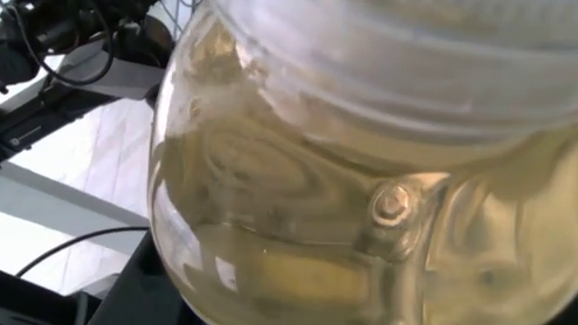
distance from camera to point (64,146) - 2700 millimetres
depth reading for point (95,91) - 477 millimetres
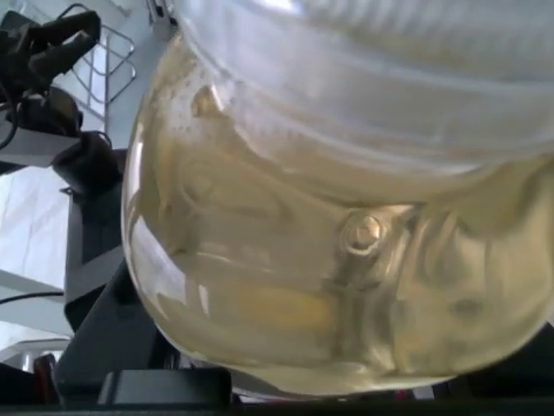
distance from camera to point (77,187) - 531 millimetres
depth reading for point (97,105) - 2790 millimetres
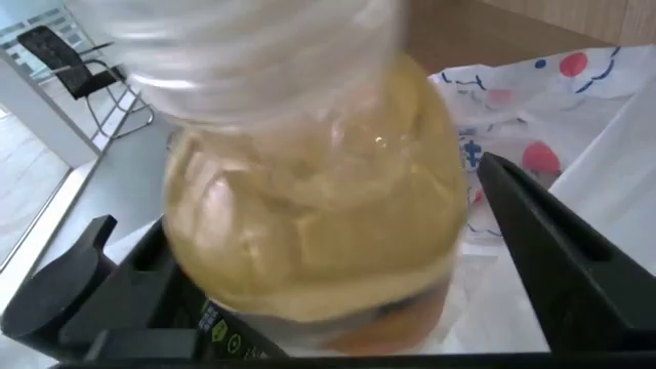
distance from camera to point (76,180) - 2086 millimetres
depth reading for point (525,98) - 206 millimetres
